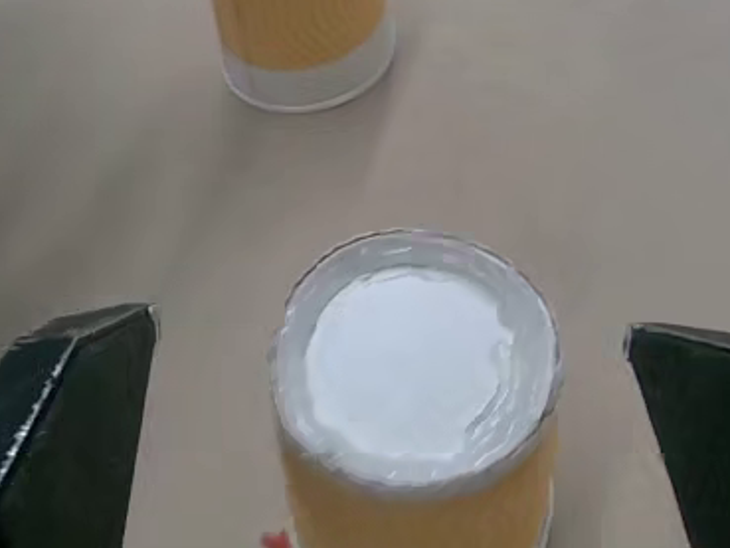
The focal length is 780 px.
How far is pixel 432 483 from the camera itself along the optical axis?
0.422 ft

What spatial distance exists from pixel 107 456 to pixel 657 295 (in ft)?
0.634

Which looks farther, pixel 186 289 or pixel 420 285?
pixel 186 289

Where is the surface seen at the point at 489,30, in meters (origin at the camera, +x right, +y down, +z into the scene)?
(0.049, -0.096, 0.313)

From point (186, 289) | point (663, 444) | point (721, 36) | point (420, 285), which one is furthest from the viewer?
point (721, 36)

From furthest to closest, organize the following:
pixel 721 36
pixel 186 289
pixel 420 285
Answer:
pixel 721 36 → pixel 186 289 → pixel 420 285

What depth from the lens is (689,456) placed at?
0.090m

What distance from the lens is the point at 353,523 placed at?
0.483 ft

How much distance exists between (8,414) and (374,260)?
3.84 inches

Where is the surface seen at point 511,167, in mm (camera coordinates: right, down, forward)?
(50, -36, 270)

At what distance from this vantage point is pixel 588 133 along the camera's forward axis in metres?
0.277

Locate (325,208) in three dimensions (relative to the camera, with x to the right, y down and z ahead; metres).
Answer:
(-0.013, -0.022, 0.265)

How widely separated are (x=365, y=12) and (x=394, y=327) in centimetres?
16.2

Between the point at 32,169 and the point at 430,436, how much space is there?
21.2 centimetres

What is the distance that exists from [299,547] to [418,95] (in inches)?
6.66

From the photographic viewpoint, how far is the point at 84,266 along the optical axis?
257 mm

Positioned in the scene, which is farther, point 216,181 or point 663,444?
point 216,181

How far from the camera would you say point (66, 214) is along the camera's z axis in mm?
271

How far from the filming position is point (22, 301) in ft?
0.823

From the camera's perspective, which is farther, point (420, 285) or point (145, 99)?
point (145, 99)

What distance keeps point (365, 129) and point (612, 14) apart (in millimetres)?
113

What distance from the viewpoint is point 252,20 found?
26.5 centimetres

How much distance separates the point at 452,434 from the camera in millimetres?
133
